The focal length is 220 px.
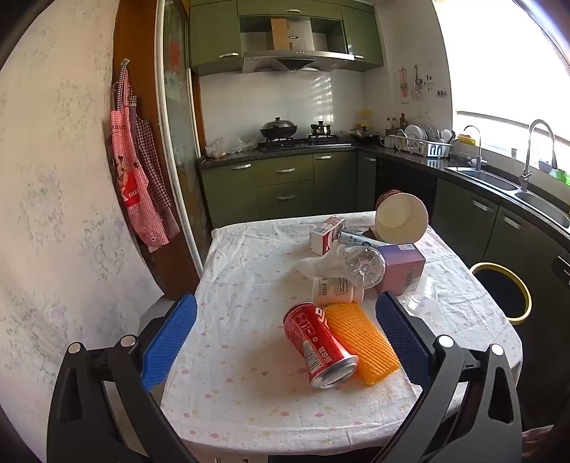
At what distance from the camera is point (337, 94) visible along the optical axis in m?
1.87

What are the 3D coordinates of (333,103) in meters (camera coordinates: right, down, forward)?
(0.520, -1.336, 1.903)

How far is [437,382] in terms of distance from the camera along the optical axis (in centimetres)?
4.1

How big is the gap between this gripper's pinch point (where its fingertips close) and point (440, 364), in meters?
0.10

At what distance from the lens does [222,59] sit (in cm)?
124.7

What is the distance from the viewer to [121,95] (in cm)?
68.8

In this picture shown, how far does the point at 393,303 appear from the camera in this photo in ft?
0.29

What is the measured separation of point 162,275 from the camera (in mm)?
1192

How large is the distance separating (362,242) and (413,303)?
0.15 meters

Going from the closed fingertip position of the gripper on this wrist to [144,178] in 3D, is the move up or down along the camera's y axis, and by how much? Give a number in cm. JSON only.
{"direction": "up", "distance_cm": 30.9}

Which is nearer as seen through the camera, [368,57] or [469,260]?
[469,260]

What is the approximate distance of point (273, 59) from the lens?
1342mm

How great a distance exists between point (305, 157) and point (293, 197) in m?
0.33

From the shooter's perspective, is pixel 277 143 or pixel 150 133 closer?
pixel 150 133

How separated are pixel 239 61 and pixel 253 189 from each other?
43.81 inches

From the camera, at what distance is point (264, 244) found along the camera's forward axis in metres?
0.54

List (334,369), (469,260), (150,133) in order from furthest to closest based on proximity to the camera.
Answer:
(150,133) > (469,260) > (334,369)

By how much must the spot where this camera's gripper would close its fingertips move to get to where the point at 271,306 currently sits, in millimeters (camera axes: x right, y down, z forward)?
(-18, 87, 232)

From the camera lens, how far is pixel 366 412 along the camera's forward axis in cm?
18.1

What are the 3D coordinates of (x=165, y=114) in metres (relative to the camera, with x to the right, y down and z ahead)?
(-0.546, -0.560, 0.802)

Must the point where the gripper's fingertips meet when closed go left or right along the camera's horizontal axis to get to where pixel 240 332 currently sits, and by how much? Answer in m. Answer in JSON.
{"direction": "left", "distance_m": 0.066}

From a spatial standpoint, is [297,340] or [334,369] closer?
[334,369]

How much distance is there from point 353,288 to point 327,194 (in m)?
1.52

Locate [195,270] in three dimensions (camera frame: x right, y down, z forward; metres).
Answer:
(-0.513, 0.210, 1.205)

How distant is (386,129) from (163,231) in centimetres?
194.7

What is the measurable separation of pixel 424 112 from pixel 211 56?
5.771 feet

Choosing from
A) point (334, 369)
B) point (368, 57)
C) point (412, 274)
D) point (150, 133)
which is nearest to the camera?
point (334, 369)
